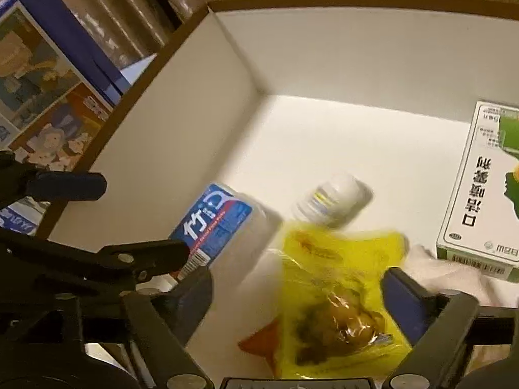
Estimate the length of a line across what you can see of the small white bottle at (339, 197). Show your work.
Real size ~ 4.4 cm
Edge pixels: (309, 222), (359, 182)
Size in pixels = sqrt((359 - 309)**2 + (222 - 182)**2) = 64 px
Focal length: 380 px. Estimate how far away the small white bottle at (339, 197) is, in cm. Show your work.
Depth = focal length * real size / size in pixels = 380 * 4.4 / 64 = 26.1 cm
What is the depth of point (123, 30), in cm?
132.5
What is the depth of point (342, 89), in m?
0.321
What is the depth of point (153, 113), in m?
0.277
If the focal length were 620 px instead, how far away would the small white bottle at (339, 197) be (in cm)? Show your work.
Depth = focal length * real size / size in pixels = 620 * 4.4 / 64 = 42.6 cm
